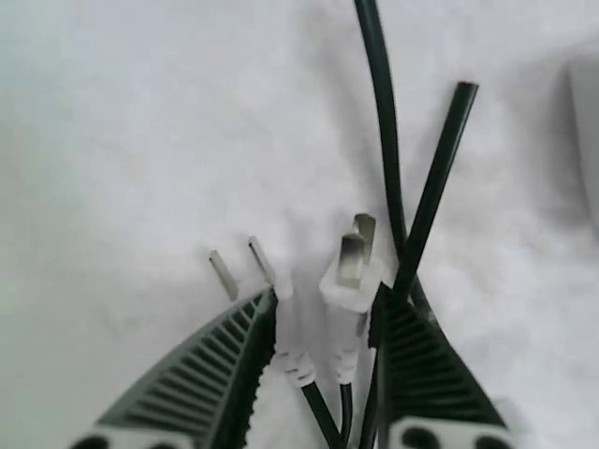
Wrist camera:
> Camera-to-spot at pixel (x=131, y=172) range? No need to be exact.
That's 124 mm.
> Length of the straight line joining the spot at pixel (x=416, y=115) and the spot at pixel (x=489, y=102)? No need to be exact.
About 19 mm, straight-line.
> Tell me the distance from the viewpoint to the spot at pixel (x=496, y=86). No need to be exact.
Maybe 110 mm.
> Where along the depth axis is the spot at pixel (x=489, y=102), counting from the camera? No need to be exact.
The depth is 111 mm.
> Figure out whether the spot at pixel (x=416, y=115) or the spot at pixel (x=75, y=335) is nearer the camera.
The spot at pixel (x=416, y=115).
> Measure how far the spot at pixel (x=75, y=335) and the spot at pixel (x=149, y=16) are from each other. No need to be exact.
They're about 106 mm apart.
> Depth to the spot at pixel (x=50, y=41), please. No need to be exact.
Looks like 112 mm.
> Is it more than 40 mm from the camera to the spot at pixel (x=149, y=16)? (yes/no)
yes
